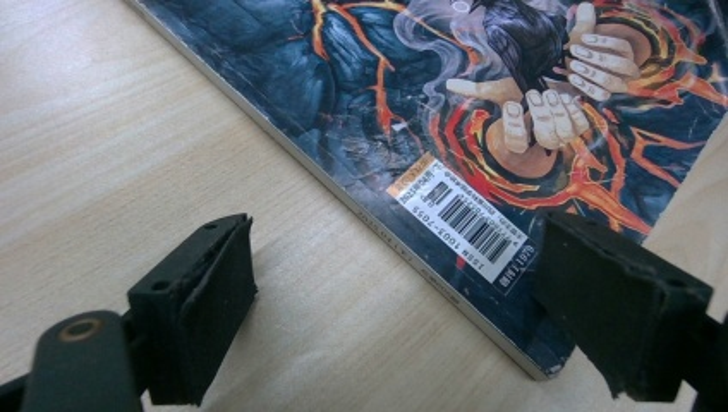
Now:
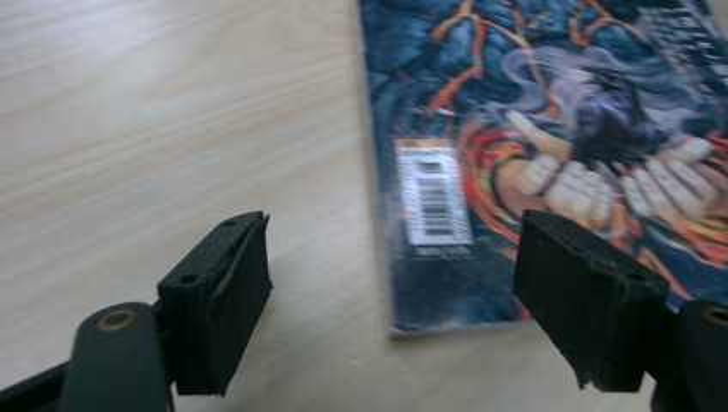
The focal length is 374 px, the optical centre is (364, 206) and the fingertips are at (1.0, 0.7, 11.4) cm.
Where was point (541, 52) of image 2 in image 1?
[416, 5]
